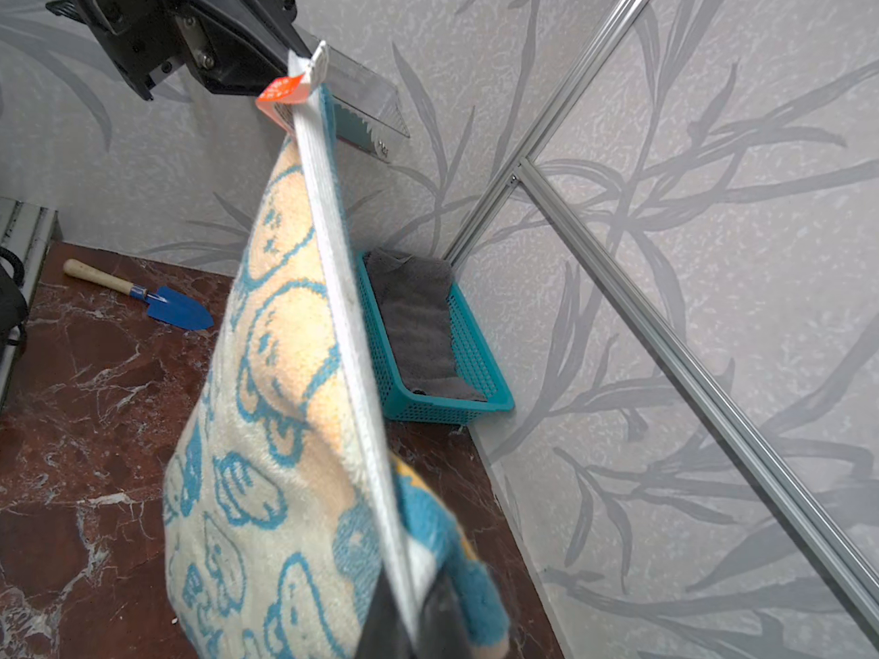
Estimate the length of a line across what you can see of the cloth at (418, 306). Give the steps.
Actual size ≈ 28.8 cm
Edge pixels: (404, 253), (443, 397)
Size in pixels = √((443 - 404)² + (397 - 253)²) = 149 px
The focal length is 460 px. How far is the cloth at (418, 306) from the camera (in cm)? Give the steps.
Distance from the camera = focal length × actual size / size in pixels = 460 × 28.8 / 149 = 88.9 cm
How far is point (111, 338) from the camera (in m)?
0.638
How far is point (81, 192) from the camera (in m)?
0.726
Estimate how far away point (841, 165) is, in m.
0.532
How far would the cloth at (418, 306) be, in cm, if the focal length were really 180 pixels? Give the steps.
Distance from the camera = focal length × actual size / size in pixels = 180 × 28.8 / 149 = 34.8 cm
